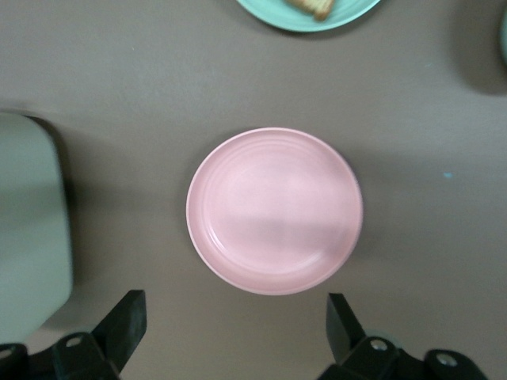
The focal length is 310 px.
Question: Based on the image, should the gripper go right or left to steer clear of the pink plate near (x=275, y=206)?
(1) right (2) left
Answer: 2

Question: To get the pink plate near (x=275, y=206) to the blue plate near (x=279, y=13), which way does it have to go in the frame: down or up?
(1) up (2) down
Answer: 1

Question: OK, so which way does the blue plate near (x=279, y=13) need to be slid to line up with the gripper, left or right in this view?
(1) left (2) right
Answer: 1

